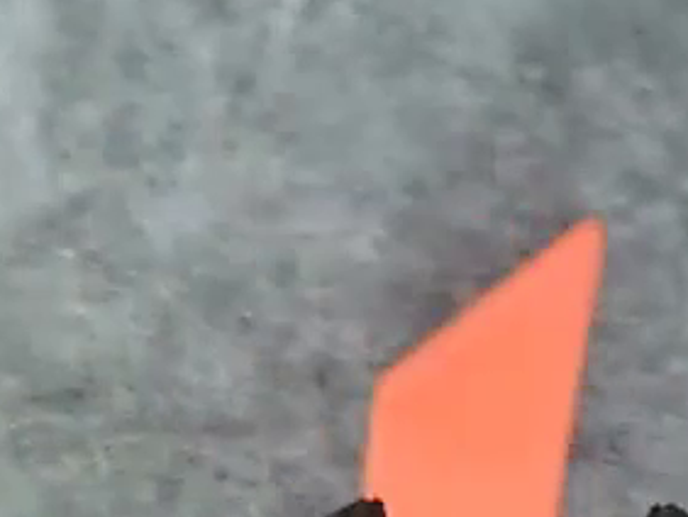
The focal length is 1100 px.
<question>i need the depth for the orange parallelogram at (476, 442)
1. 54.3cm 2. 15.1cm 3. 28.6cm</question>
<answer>2</answer>
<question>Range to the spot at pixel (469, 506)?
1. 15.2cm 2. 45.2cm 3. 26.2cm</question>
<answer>1</answer>
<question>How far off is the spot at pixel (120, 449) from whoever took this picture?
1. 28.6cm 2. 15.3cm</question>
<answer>2</answer>
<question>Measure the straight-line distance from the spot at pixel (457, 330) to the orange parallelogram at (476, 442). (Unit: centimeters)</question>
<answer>1.6cm.</answer>
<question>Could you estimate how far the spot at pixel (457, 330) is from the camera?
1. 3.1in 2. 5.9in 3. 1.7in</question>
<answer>2</answer>
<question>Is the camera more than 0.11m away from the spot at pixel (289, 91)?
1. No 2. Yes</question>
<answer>2</answer>
